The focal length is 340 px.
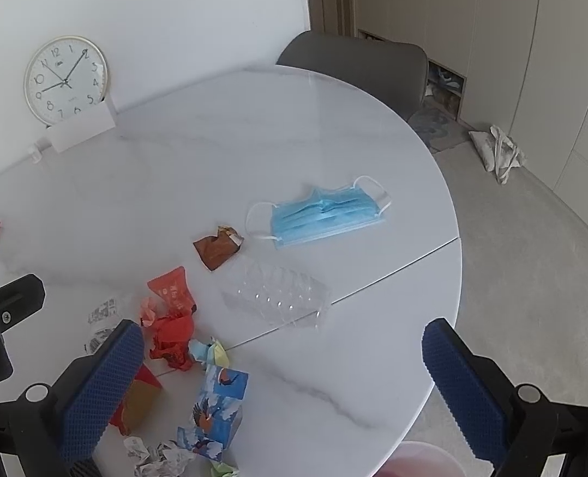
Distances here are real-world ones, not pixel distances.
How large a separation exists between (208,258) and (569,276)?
157.5 cm

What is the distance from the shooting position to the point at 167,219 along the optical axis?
0.528m

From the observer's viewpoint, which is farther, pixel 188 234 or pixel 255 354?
pixel 188 234

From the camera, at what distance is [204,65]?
2.845ft

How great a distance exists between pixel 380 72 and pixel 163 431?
2.928 ft

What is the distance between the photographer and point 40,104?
0.658 m

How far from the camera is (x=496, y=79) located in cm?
149.4

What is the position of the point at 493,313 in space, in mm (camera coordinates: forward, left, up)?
(1128, -784, -300)

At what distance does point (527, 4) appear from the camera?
103.0cm

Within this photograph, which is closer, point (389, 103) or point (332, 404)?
point (332, 404)

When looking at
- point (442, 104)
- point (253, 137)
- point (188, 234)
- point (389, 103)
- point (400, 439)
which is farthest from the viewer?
point (442, 104)

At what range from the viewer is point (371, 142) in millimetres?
615

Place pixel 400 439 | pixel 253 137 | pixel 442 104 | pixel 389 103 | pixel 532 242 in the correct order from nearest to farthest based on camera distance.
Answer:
pixel 400 439
pixel 253 137
pixel 389 103
pixel 532 242
pixel 442 104

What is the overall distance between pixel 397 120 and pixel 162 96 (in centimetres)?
65.2

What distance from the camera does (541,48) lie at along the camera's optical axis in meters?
1.109

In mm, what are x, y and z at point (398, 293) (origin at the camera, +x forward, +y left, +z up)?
(409, -132, -70)

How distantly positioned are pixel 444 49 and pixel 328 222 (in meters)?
1.965

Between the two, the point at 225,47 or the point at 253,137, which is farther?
the point at 225,47

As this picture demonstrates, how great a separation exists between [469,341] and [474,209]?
0.692 m

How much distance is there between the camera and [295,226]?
0.479 m

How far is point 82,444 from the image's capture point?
64 mm

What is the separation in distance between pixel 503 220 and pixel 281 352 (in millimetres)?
1486

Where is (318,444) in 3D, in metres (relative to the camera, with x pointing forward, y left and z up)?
(0.301, -0.027, -0.214)
